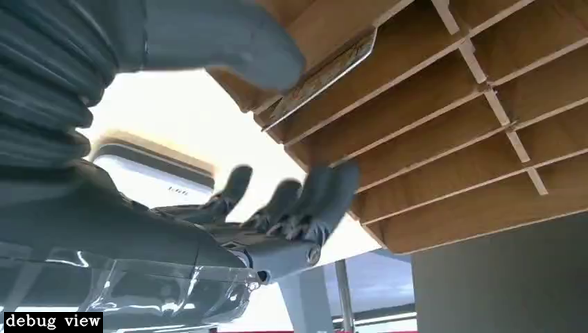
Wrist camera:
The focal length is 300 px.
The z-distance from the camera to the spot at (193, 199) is 14 inches.
